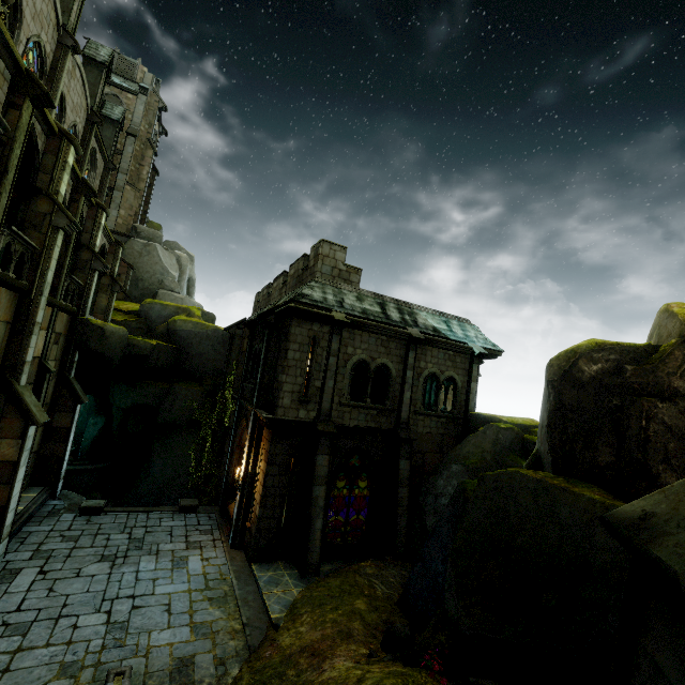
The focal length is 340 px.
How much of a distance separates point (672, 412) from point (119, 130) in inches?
1522

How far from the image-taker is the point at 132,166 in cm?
3159

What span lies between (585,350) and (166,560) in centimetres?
1488

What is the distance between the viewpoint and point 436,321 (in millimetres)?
17312

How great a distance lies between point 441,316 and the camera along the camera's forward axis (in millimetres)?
17875

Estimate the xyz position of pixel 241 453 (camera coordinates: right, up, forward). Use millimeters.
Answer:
(-5076, -5559, 17188)

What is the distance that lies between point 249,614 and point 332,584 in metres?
2.73

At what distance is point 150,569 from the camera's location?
1164 centimetres

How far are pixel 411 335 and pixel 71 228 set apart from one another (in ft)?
44.0

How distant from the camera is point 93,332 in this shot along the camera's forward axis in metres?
16.7

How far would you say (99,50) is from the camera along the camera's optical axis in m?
22.6

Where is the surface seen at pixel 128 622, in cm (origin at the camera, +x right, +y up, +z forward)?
(-576, -755, 924)

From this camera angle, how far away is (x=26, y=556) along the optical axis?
11.4 m

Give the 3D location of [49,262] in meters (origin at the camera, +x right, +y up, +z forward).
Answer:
(-9.87, 2.69, 11.55)

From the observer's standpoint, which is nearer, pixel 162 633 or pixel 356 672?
pixel 356 672

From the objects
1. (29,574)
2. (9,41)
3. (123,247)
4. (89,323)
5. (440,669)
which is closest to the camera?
(440,669)

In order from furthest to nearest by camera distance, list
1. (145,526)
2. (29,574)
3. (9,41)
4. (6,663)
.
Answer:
(145,526), (29,574), (9,41), (6,663)

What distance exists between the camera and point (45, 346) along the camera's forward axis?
45.8 feet

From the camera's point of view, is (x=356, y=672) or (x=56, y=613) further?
(x=56, y=613)

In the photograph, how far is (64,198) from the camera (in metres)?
13.9

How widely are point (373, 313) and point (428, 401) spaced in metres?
10.0

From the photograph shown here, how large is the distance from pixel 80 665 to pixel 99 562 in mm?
4515

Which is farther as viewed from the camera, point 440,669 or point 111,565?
point 111,565
